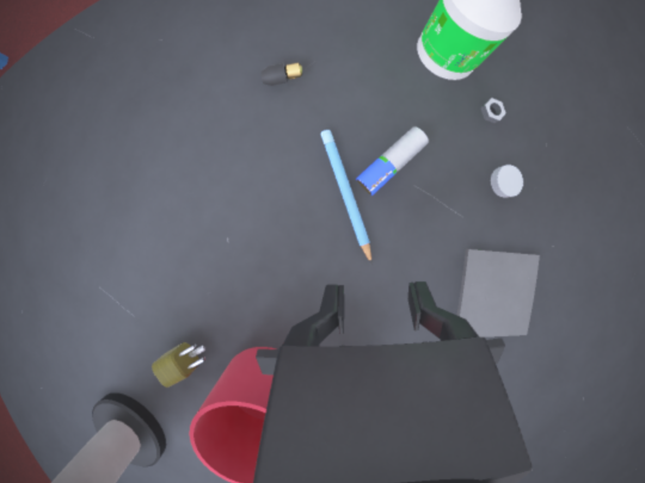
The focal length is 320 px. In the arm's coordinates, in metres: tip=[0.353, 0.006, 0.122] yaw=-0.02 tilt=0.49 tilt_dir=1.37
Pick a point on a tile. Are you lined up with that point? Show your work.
Tile: at (498, 291)
Spot straight below the gripper: (361, 271)
Gap right in the picture ≈ 0.124 m
Gap up in the picture ≈ -0.026 m
Picture right, in the arm's axes = (cos(yaw), sin(yaw)) = (cos(-0.02), sin(-0.02)) = (1.000, -0.020)
Picture up, in the arm's axes = (-sin(yaw), cos(yaw)) = (0.020, 1.000)
Move = gap right · picture right + gap up · picture up = 0.124 · (1.000, -0.020) + (-0.026) · (0.020, 1.000) = (0.123, -0.028) m
New position = tip + move = (0.353, 0.006) + (0.123, -0.028) = (0.476, -0.022) m
Length of the move = √(0.123² + (-0.028)²) = 0.126 m
Lined up (within 0.02 m)? 0.126 ≥ 0.02, so no
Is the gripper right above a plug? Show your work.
Plug: at (281, 73)
Spot straight below the gripper: (361, 271)
Gap right in the picture ≈ -0.062 m
Gap up in the picture ≈ 0.163 m
Picture right, in the arm's axes = (cos(yaw), sin(yaw)) = (cos(-0.02), sin(-0.02)) = (1.000, -0.020)
Picture up, in the arm's axes = (-sin(yaw), cos(yaw)) = (0.020, 1.000)
Move = gap right · picture right + gap up · picture up = -0.062 · (1.000, -0.020) + 0.163 · (0.020, 1.000) = (-0.059, 0.164) m
New position = tip + move = (0.353, 0.006) + (-0.059, 0.164) = (0.294, 0.170) m
Length of the move = √((-0.059)² + 0.164²) = 0.174 m
Lined up (within 0.02 m)? 0.174 ≥ 0.02, so no
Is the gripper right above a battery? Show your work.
Battery: at (392, 160)
Spot straight below the gripper: (361, 271)
Gap right in the picture ≈ 0.024 m
Gap up in the picture ≈ 0.088 m
Picture right, in the arm's axes = (cos(yaw), sin(yaw)) = (cos(-0.02), sin(-0.02)) = (1.000, -0.020)
Picture up, in the arm's axes = (-sin(yaw), cos(yaw)) = (0.020, 1.000)
Move = gap right · picture right + gap up · picture up = 0.024 · (1.000, -0.020) + 0.088 · (0.020, 1.000) = (0.026, 0.088) m
New position = tip + move = (0.353, 0.006) + (0.026, 0.088) = (0.379, 0.094) m
Length of the move = √(0.026² + 0.088²) = 0.092 m
Lined up (within 0.02 m)? 0.092 ≥ 0.02, so no
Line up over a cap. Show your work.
Cap: at (507, 181)
Spot straight below the gripper: (361, 271)
Gap right in the picture ≈ 0.130 m
Gap up in the picture ≈ 0.073 m
Picture right, in the arm's axes = (cos(yaw), sin(yaw)) = (cos(-0.02), sin(-0.02)) = (1.000, -0.020)
Picture up, in the arm's axes = (-sin(yaw), cos(yaw)) = (0.020, 1.000)
Move = gap right · picture right + gap up · picture up = 0.130 · (1.000, -0.020) + 0.073 · (0.020, 1.000) = (0.131, 0.070) m
New position = tip + move = (0.353, 0.006) + (0.131, 0.070) = (0.484, 0.076) m
Length of the move = √(0.131² + 0.070²) = 0.149 m
Already lined up (within 0.02 m)? 0.149 ≥ 0.02, so no
